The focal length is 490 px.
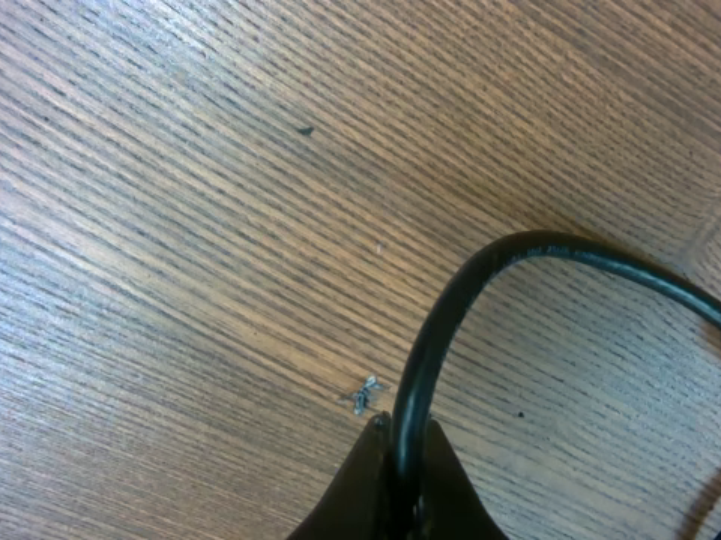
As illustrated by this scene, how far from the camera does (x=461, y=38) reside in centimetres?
10.2

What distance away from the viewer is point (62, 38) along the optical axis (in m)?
0.104

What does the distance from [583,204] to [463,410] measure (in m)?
0.060

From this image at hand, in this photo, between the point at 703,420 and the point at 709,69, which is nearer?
the point at 709,69

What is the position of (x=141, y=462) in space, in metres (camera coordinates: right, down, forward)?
(-0.056, 0.050, 0.130)

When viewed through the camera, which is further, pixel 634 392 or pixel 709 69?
pixel 634 392

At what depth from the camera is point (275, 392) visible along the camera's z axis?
0.124 meters

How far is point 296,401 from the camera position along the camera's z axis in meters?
0.125

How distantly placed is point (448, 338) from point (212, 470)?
81 millimetres

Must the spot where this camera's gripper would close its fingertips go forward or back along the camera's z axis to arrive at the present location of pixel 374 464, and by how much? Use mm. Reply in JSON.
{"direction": "back", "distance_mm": 23}

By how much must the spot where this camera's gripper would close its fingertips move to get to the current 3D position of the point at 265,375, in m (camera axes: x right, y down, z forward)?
(-0.032, -0.008, 0.028)

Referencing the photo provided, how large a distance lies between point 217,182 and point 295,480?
0.261 ft

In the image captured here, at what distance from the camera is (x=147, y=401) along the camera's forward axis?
12.5 centimetres

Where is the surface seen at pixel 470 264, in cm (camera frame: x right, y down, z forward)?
(2.2, -0.1, 9.7)

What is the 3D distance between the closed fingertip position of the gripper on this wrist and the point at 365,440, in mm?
17

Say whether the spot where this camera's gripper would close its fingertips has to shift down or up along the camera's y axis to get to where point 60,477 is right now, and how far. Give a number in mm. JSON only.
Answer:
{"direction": "down", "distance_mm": 19}

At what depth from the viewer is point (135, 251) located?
0.378 feet

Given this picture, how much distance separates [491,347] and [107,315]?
0.303 feet

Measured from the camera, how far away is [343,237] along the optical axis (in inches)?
4.47

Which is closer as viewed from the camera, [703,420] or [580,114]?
[580,114]

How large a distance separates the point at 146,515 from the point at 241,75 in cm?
11.5

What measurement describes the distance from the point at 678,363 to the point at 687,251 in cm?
3.1

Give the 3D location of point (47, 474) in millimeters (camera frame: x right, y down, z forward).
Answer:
(-79, 52, 131)

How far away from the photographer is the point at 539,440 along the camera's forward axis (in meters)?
0.127

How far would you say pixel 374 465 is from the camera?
7.2 cm
